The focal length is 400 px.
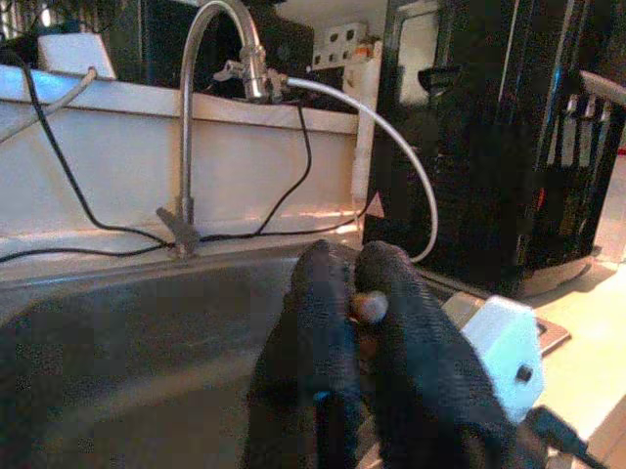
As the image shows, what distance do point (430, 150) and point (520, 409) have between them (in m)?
0.485

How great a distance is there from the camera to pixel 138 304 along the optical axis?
498mm

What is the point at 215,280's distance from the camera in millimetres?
561

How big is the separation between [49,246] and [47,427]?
0.701 ft

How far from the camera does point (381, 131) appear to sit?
2.122 ft

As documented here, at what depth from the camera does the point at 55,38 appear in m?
0.425

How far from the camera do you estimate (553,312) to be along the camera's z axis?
1.620 feet

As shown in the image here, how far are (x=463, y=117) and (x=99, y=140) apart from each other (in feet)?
1.585

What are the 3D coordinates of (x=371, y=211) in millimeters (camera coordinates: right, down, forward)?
(93, -43, 674)

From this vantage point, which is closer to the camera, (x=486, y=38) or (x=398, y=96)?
(x=486, y=38)

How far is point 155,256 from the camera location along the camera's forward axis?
56.0 cm

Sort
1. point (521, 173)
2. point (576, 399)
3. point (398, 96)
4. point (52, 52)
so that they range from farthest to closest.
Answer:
1. point (398, 96)
2. point (521, 173)
3. point (52, 52)
4. point (576, 399)

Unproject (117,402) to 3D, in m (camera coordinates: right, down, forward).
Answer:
(-0.246, 0.205, 0.486)

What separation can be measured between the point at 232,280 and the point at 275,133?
0.876 ft

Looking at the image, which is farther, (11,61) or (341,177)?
(341,177)

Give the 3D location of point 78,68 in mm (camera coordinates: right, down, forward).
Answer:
(-268, -189, 440)

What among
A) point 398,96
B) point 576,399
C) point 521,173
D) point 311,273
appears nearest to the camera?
point 311,273

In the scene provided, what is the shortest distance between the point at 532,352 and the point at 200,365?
1.659 ft

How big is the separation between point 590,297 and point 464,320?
0.542 metres

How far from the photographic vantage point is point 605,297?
0.565 metres

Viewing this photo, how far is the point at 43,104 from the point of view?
44.3 cm

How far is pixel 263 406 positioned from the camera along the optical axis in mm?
61

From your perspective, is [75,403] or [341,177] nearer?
[75,403]
